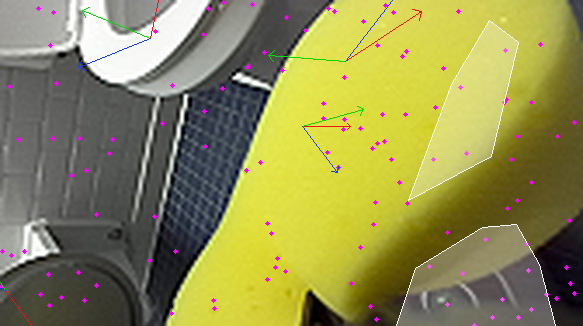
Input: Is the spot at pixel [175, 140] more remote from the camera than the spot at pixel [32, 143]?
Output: yes
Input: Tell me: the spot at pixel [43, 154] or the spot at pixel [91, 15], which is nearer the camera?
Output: the spot at pixel [91, 15]
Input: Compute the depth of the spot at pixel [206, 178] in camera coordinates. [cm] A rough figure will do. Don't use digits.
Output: one hundred five centimetres
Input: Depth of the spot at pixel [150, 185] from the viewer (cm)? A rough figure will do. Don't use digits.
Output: one hundred eighteen centimetres
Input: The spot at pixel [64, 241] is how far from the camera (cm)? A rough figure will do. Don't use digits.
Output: ninety-eight centimetres
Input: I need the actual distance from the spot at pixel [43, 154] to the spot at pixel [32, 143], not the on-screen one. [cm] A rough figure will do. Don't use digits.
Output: four centimetres
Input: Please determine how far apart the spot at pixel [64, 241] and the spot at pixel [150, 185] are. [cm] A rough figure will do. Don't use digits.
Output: thirty-three centimetres
